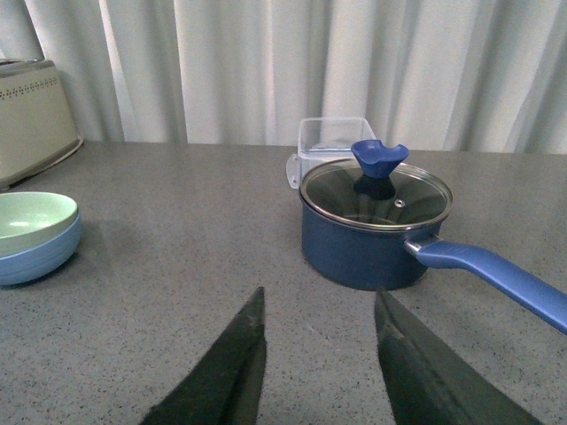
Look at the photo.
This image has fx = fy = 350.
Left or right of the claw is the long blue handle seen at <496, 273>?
From what I can see, right.
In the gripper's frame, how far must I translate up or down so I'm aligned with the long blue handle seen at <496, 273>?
The gripper should go 0.098 m down.
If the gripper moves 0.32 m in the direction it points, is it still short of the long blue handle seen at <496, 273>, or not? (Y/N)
N
